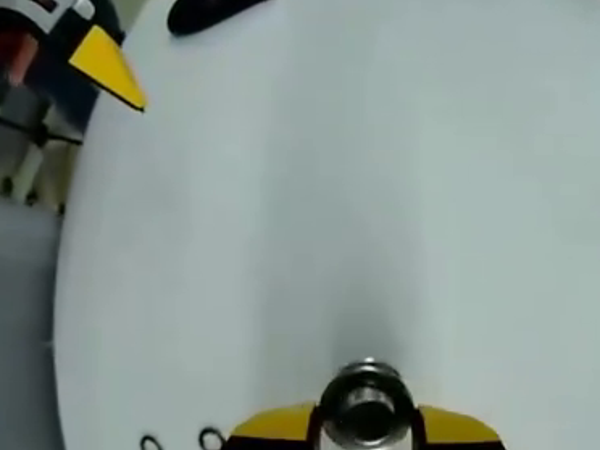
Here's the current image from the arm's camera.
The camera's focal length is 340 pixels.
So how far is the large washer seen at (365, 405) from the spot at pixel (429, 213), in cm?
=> Estimated: 12 cm.
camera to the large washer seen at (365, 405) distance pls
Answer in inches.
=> Looks like 4 in.
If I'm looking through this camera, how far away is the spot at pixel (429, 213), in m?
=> Maybe 0.18 m.
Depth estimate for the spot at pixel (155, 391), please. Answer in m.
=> Somewhere near 0.18 m.
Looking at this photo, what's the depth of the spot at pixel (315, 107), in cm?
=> It's 22 cm away.
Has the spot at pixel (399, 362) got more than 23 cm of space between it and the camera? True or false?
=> false
